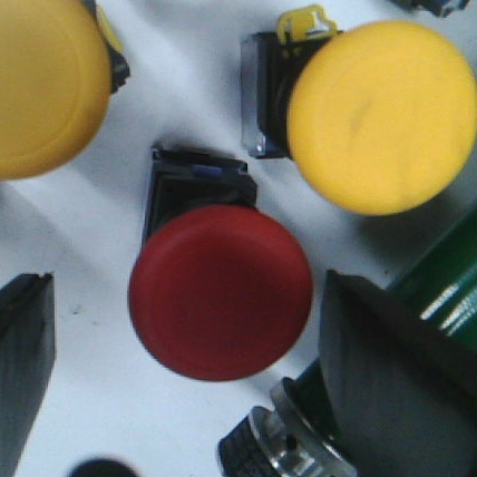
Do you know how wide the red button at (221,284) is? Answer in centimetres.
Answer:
I'd put it at 3.8 cm.
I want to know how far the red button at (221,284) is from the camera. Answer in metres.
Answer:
0.110 m from the camera.
